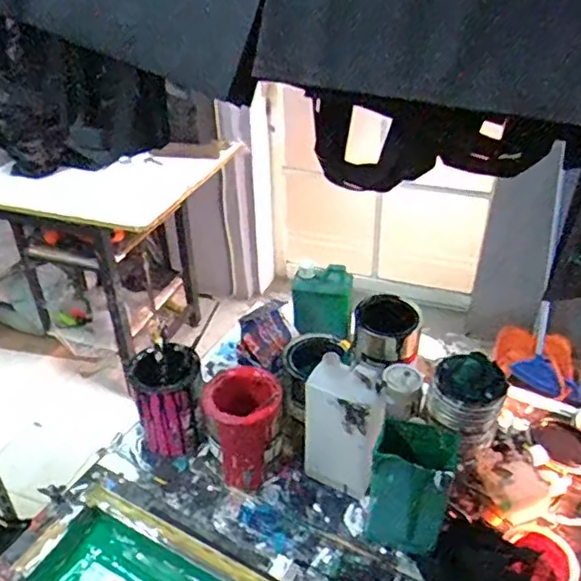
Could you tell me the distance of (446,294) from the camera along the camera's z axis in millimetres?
2521

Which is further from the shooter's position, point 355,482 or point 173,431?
point 173,431

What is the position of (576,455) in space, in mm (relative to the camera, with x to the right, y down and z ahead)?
(433, 250, 888)

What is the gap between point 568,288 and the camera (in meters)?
1.927

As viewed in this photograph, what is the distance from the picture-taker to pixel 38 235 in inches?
78.84

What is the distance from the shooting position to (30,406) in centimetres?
223.1

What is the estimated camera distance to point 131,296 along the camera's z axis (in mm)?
2192

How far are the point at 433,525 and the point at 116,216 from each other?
1433 mm

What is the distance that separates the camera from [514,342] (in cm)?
241.7

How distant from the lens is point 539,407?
1.031 meters

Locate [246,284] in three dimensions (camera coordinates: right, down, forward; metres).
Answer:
(-0.208, -0.029, 2.767)

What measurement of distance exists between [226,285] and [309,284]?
178.1 centimetres

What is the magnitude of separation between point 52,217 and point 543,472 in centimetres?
164.3

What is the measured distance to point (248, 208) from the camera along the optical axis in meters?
2.583

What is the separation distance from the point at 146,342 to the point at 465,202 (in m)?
1.367

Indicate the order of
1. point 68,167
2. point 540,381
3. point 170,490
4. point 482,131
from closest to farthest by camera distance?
point 482,131
point 170,490
point 68,167
point 540,381

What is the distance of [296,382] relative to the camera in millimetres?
896

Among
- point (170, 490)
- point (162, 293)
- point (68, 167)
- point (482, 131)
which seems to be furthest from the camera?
point (162, 293)

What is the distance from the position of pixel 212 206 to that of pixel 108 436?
1.027 m

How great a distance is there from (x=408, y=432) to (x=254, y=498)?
0.935 feet

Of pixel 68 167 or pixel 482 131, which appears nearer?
pixel 482 131

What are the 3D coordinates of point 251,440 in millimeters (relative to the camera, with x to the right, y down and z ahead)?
(-56, 219, 847)

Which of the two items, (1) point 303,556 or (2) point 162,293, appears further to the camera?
(2) point 162,293
